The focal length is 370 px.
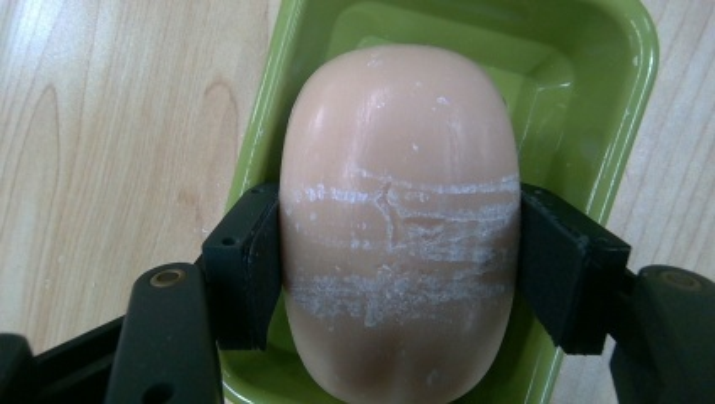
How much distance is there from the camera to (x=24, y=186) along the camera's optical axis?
13.5cm

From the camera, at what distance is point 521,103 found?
0.109 metres

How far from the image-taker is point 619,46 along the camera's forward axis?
0.279 feet

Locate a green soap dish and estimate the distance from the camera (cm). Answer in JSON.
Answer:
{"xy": [618, 110], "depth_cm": 8.6}

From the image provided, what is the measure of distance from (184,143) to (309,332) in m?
0.086

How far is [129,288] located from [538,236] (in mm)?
137

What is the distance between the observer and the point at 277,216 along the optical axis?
81mm

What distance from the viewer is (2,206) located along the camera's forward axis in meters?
0.136

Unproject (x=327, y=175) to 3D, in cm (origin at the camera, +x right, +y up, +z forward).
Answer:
(-0.6, 0.5, 7.1)

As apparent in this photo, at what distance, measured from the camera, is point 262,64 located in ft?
0.411

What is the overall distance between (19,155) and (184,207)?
2.60 inches

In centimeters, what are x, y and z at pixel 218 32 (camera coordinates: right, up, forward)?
(-4.8, 5.9, 12.6)

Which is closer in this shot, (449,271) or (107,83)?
(449,271)

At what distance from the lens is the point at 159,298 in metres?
0.060

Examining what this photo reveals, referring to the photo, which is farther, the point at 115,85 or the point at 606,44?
the point at 115,85

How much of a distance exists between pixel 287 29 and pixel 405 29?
34 mm

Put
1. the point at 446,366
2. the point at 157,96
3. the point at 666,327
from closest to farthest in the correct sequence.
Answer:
1. the point at 666,327
2. the point at 446,366
3. the point at 157,96

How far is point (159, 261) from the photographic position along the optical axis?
13.2 cm
